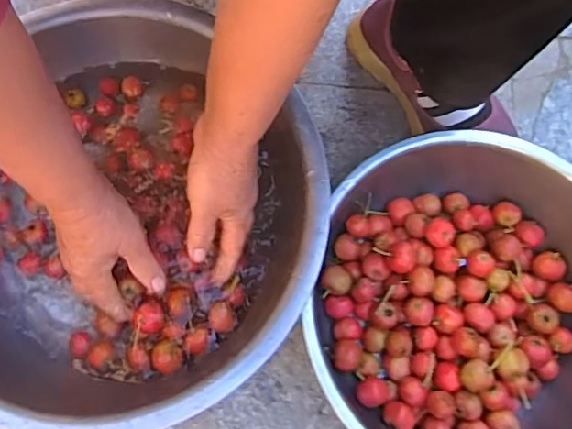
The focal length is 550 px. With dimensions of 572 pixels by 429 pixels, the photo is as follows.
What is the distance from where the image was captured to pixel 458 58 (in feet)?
1.45

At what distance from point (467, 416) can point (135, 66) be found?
0.47m

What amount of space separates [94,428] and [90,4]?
376mm

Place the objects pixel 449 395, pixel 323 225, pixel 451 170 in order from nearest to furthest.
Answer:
pixel 323 225 → pixel 449 395 → pixel 451 170

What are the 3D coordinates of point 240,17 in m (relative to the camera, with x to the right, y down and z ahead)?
(-0.031, -0.131, 0.347)

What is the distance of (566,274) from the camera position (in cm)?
58.3

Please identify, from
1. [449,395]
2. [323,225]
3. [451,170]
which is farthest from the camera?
[451,170]

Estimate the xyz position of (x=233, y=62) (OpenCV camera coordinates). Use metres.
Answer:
(-0.038, -0.108, 0.373)

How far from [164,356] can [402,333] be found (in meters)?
0.23

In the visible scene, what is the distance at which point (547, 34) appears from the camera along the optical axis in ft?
1.17

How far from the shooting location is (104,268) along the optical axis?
45.6 cm

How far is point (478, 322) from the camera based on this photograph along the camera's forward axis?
0.55m

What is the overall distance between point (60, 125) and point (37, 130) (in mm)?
19

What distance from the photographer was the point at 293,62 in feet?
1.20

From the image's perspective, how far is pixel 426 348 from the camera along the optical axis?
1.808 ft

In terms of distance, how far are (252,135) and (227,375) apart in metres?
0.19

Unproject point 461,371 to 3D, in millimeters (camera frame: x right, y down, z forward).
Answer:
(155, 138, 532)

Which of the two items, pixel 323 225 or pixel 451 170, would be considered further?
pixel 451 170

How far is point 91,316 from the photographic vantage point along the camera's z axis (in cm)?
52.6

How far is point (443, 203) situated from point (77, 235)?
36.8 cm

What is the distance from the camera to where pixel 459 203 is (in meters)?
0.58
